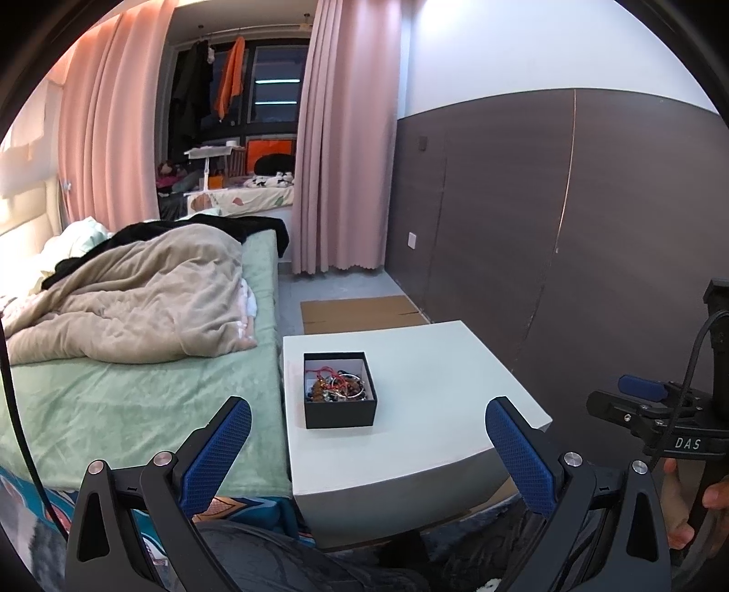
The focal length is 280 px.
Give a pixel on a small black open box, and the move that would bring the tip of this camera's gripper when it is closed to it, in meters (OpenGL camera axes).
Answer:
(339, 389), offset (-0.043, -0.081, -0.305)

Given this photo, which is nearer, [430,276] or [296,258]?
[430,276]

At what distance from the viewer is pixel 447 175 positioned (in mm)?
1241

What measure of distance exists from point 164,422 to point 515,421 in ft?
1.617

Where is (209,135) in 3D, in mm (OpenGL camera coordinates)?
(-1545, 1782, -2012)

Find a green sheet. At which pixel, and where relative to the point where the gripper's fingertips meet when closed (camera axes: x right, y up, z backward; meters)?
(136,401), offset (-0.422, -0.121, -0.237)

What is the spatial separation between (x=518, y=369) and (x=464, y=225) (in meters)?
0.669

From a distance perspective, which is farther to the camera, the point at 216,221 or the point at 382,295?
the point at 382,295

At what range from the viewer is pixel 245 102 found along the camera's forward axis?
77.20 inches

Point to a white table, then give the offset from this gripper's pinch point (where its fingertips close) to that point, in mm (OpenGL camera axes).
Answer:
(437, 391), offset (129, -102, -358)

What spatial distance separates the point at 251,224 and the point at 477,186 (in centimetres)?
112.6

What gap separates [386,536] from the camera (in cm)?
50.5

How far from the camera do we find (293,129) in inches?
88.89

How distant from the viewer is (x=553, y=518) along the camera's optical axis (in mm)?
44

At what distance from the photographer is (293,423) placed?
0.400 m

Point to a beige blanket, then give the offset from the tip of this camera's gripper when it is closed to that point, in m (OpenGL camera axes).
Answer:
(136, 300), offset (-0.616, 0.078, -0.432)

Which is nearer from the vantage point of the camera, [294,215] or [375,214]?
[294,215]

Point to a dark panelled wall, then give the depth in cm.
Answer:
(569, 237), 65.4 cm

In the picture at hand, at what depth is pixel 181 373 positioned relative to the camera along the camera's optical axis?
1.489 feet

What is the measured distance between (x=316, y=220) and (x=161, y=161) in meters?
1.861

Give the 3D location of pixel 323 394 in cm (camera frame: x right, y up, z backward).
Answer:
(-6.5, -11.8, -41.2)

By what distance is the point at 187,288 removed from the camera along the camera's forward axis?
61.1cm
